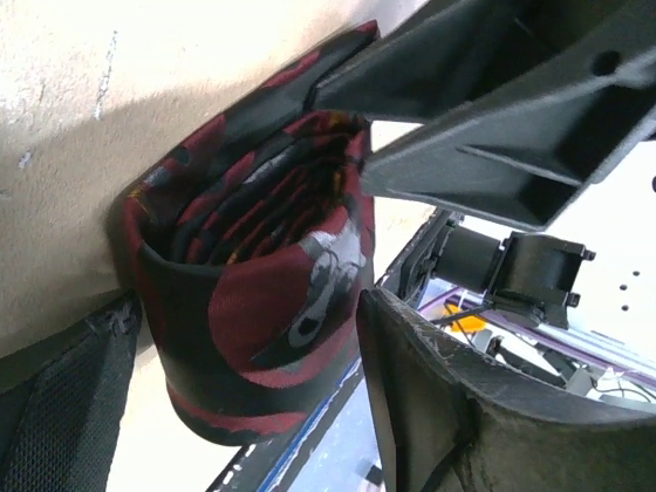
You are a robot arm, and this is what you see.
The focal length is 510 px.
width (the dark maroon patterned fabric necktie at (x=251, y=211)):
7 cm.
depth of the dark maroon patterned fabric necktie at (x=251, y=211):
16 cm.
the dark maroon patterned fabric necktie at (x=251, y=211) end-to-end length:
11 cm.
